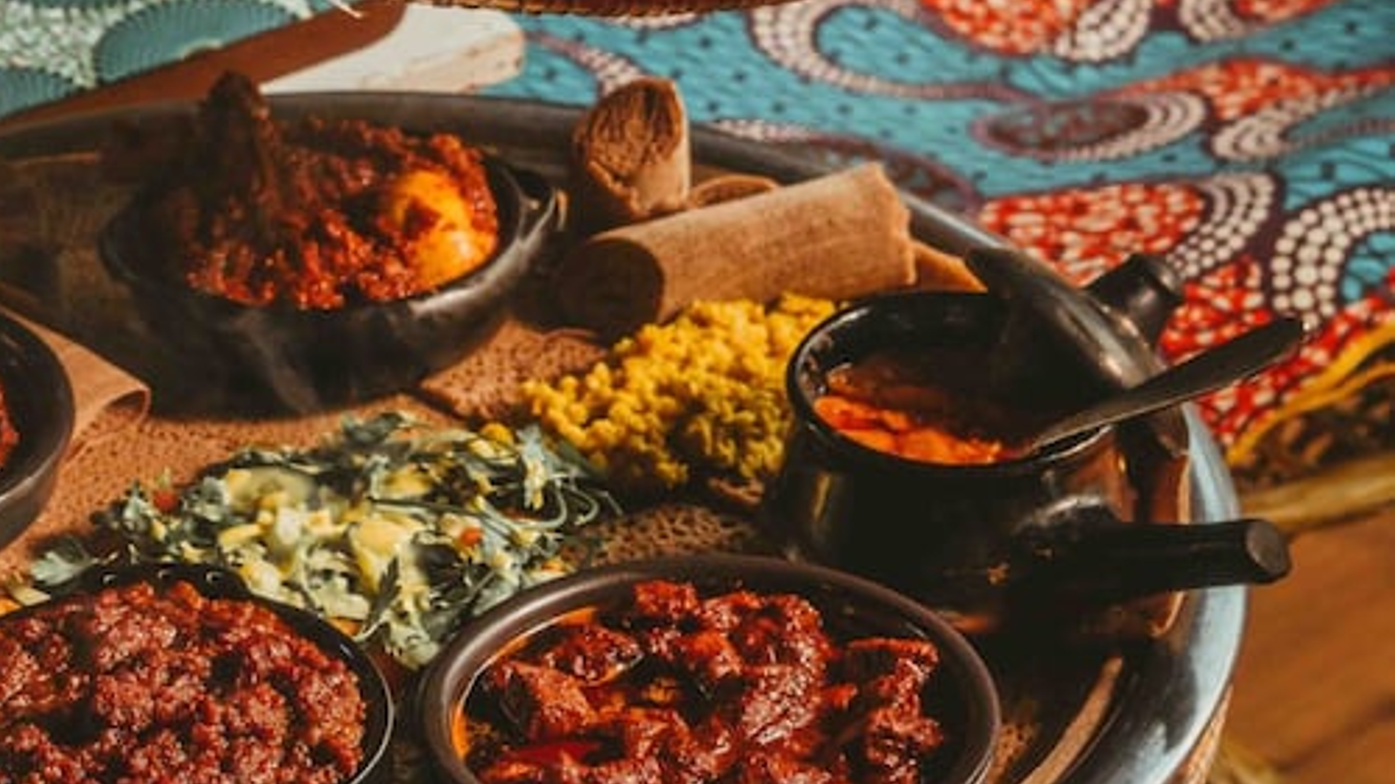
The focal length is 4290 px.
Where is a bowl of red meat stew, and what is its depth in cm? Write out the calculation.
Pixel: (710, 746)
Opposite edges: (425, 740), (994, 751)
Span in the image = sqrt((994 - 425)^2 + (751 - 740)^2) = 569 px
Real span ≈ 14.5 cm
Distance = focal length * real span / span in the image = 4290 * 14.5 / 569 = 109.3 cm
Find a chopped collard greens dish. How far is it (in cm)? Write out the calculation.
Pixel: (361, 525)
Opposite edges: (32, 564), (612, 514)
Span in the image = sqrt((612 - 32)^2 + (564 - 514)^2) = 582 px
Real span ≈ 16.5 cm
Distance = focal length * real span / span in the image = 4290 * 16.5 / 582 = 121.6 cm
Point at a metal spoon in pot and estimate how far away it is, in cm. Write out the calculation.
Pixel: (1178, 380)
Opposite edges: (1016, 450), (1304, 327)
Span in the image = sqrt((1304 - 1016)^2 + (450 - 327)^2) = 313 px
Real span ≈ 8.3 cm
Distance = focal length * real span / span in the image = 4290 * 8.3 / 313 = 113.8 cm
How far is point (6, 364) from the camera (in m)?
1.251
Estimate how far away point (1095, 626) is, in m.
1.155
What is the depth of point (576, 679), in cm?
112.0
